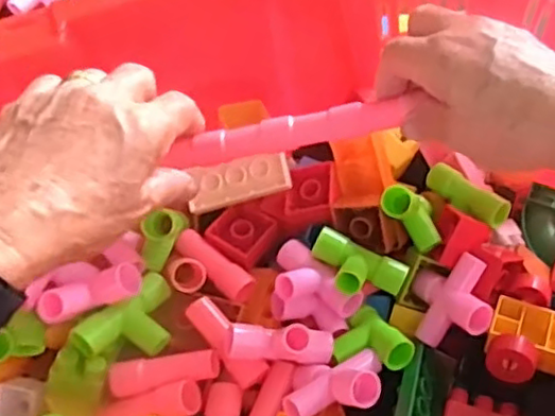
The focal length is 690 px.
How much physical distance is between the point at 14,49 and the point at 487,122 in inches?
9.82

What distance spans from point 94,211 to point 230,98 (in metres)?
0.165

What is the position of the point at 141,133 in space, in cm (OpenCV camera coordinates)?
(-5.8, -3.3, 33.5)

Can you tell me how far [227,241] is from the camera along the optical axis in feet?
1.427

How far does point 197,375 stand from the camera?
38.3 cm

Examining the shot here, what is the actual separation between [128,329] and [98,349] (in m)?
0.019

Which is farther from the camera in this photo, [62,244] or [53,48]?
[53,48]

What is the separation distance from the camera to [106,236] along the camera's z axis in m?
0.329

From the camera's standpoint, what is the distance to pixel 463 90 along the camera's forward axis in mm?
304

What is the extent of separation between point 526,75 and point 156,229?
232 mm

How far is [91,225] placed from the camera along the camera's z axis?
0.319 m

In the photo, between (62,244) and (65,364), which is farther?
(65,364)

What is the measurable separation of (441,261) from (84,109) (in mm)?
206

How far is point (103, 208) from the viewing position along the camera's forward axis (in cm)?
32.1

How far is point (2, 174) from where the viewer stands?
31.4cm

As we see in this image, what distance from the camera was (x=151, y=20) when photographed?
409 millimetres

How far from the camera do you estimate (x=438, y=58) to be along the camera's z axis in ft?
1.017

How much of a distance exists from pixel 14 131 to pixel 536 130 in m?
0.226

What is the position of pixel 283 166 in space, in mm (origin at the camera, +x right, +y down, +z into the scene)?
(7, -25, 432)

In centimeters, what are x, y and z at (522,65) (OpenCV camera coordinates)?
(10.9, -6.3, 29.4)
